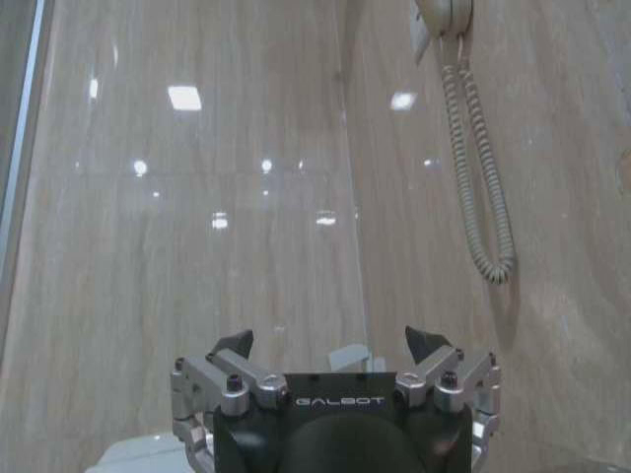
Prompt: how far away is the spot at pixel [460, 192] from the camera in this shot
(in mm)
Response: 357 mm

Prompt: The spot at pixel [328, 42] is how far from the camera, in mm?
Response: 1024 mm

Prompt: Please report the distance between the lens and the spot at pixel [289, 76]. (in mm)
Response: 994 mm

